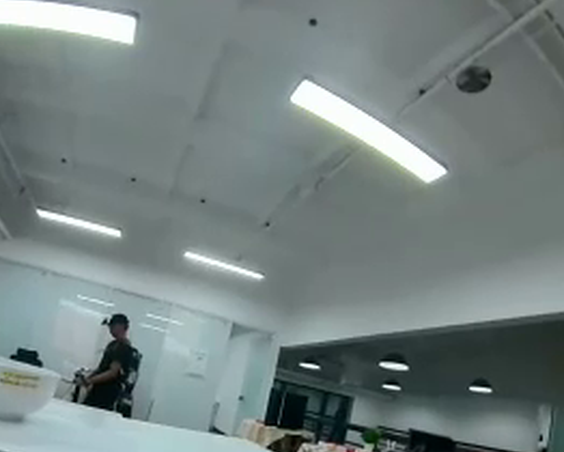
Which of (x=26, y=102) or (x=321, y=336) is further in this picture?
(x=321, y=336)

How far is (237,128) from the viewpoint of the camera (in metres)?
3.66

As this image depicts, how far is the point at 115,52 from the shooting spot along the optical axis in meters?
2.84

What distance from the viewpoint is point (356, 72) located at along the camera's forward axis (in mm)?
2858

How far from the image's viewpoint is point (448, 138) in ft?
10.50

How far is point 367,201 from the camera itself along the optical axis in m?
4.35

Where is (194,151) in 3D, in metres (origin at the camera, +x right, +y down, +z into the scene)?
(-1.022, -0.941, 4.058)

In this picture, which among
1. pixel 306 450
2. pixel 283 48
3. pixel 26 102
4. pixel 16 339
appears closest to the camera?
pixel 306 450

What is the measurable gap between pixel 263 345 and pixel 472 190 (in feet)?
12.50

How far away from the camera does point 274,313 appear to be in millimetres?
5817

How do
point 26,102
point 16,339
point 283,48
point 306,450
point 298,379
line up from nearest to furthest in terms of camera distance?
point 306,450 < point 283,48 < point 26,102 < point 16,339 < point 298,379

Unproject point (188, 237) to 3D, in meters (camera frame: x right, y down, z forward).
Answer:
(-1.645, 0.161, 5.766)

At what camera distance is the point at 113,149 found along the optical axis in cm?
407.4

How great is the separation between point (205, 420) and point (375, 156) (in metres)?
4.34

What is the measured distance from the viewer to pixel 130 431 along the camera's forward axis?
0.28 m

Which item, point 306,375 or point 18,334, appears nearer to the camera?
point 18,334

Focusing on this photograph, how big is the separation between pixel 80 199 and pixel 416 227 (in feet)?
16.48

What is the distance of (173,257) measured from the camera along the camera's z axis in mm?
5615

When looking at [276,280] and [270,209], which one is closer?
[270,209]

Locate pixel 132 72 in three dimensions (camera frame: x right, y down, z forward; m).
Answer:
(-1.340, -1.586, 3.048)

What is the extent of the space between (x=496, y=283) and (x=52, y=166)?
5762 mm

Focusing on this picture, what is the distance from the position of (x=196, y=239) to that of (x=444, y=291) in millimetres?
3976

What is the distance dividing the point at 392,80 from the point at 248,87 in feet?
4.07
